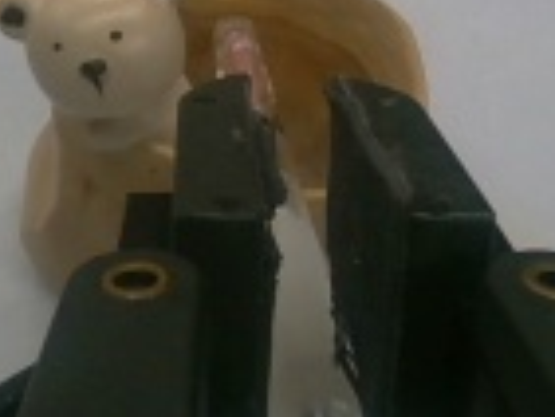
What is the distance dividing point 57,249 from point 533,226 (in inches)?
5.87

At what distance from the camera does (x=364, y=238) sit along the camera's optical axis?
0.303 ft

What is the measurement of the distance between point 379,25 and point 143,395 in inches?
5.81

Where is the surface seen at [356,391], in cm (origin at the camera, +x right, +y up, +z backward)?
(0.8, -1.9, -9.4)

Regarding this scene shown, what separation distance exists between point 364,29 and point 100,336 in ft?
0.477

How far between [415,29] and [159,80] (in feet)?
0.583

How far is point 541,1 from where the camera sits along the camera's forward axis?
330 millimetres

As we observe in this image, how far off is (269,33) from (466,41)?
0.404 feet

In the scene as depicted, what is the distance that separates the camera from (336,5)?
0.199 metres

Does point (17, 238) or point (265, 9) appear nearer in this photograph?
point (265, 9)

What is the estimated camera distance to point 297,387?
0.291 ft

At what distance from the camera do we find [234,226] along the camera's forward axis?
0.263ft

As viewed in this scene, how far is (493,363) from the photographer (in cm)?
7.7

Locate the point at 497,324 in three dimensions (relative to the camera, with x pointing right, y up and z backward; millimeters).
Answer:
(19, -10, -76)

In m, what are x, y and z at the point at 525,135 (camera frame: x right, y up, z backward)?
(0.082, 0.025, -0.292)

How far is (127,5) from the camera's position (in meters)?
0.145

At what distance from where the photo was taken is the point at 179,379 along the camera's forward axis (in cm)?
6.4

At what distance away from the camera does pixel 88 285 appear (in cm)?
7.4

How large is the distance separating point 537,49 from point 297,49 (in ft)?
0.452
